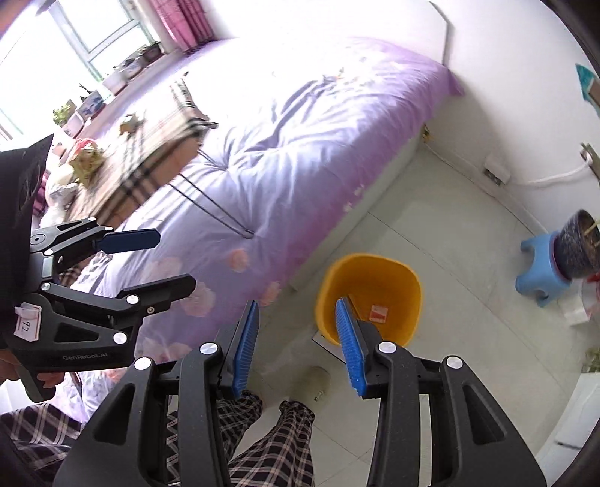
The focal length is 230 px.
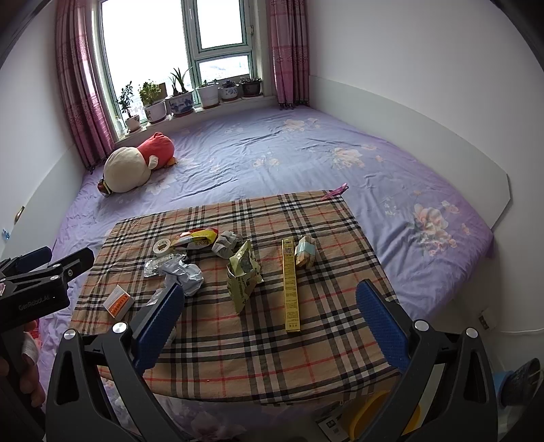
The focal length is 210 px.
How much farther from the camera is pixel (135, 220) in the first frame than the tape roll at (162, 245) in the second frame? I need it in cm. 20.0
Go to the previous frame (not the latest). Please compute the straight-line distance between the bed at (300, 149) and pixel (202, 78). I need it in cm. 99.2
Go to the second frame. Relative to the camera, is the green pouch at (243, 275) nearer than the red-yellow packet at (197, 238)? Yes.
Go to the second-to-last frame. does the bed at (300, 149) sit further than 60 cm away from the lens No.
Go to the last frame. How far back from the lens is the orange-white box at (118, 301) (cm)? 25.7
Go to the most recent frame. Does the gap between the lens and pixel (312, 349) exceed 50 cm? No.
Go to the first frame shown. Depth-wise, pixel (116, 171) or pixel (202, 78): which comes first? pixel (116, 171)
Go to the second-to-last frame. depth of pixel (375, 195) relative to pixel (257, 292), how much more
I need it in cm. 42.8
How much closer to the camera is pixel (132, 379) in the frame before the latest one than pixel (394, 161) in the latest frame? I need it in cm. 92.4
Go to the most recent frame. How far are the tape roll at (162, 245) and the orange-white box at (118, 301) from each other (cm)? 14.0
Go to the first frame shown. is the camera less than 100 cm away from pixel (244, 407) Yes.
